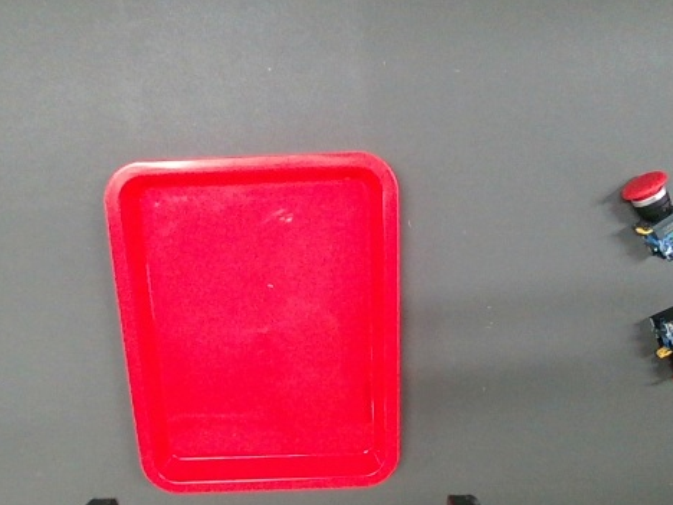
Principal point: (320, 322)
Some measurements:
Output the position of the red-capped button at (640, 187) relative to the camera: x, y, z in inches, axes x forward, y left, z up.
(20.0, -11.6, 4.9)
